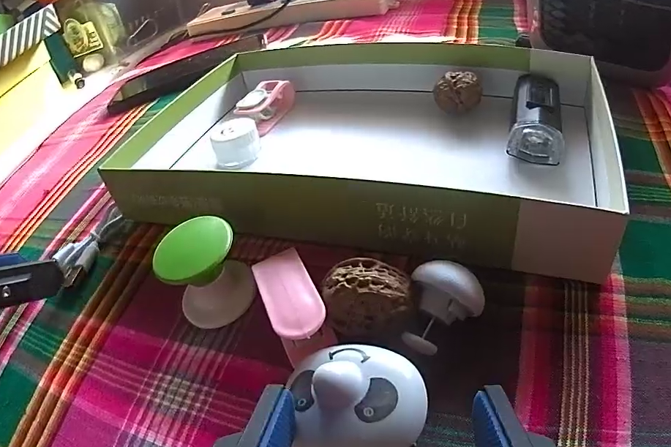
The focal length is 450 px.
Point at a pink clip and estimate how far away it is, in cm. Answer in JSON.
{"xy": [290, 299], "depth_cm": 14.2}
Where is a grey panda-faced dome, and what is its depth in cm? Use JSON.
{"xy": [361, 429], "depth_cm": 11.2}
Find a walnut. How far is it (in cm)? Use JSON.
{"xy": [366, 295], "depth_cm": 13.6}
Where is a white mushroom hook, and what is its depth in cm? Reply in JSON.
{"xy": [445, 290], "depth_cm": 13.8}
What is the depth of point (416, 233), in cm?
16.5
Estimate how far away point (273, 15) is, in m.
0.438
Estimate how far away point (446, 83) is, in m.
0.231
